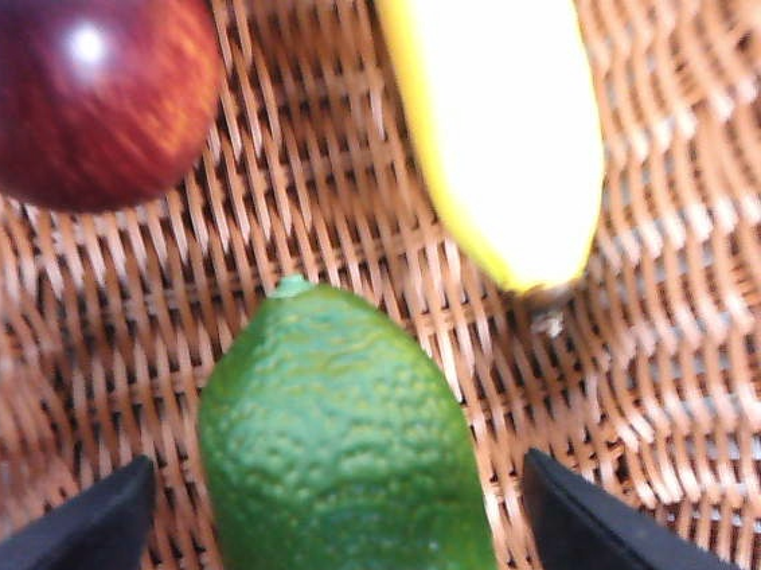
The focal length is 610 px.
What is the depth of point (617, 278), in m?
0.146
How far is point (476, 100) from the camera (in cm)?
12.5
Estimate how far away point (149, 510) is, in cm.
12.0
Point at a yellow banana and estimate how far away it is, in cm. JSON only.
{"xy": [494, 74], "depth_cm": 12.4}
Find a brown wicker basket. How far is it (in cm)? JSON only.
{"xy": [66, 336], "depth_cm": 15.4}
